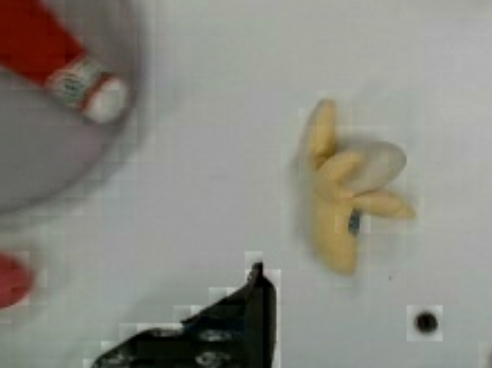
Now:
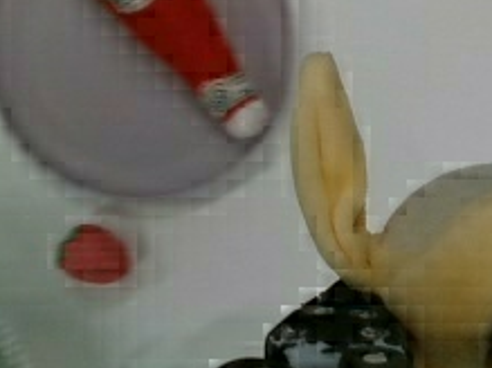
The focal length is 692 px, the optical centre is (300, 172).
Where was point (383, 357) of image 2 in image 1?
on the gripper
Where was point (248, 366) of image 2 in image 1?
on the gripper
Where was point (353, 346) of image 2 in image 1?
on the gripper
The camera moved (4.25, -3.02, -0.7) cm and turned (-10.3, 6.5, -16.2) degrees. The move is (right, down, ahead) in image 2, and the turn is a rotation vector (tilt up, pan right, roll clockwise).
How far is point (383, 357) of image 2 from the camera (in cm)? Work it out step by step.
In image 1: it moves with the camera, so can't triangulate
Depth ≈ 11.2 cm
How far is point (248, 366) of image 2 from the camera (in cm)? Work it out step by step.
In image 1: it moves with the camera, so can't triangulate
Depth ≈ 10.8 cm
